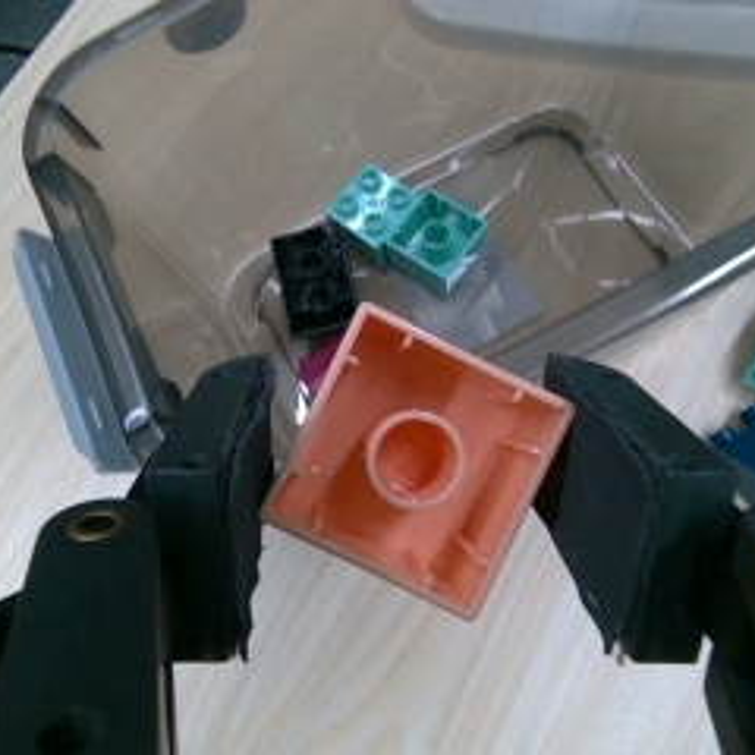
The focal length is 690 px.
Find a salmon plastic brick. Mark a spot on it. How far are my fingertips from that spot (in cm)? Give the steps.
Where the fingertips would meet: at (407, 422), depth ≈ 11.4 cm
Salmon plastic brick: at (429, 435), depth ≈ 9.4 cm
Forward = object depth − fingertip depth = 9.4 − 11.4 = -2.0 cm
Right of the fingertips ≈ 0.1 cm
Down from the fingertips ≈ 0.1 cm
Straight-line distance = √(forward² + right² + down²) = √((-2.0)² + 0.1² + 0.1²) = 2.0 cm
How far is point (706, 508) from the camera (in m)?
0.07
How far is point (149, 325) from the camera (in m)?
0.21
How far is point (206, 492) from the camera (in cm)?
7.4
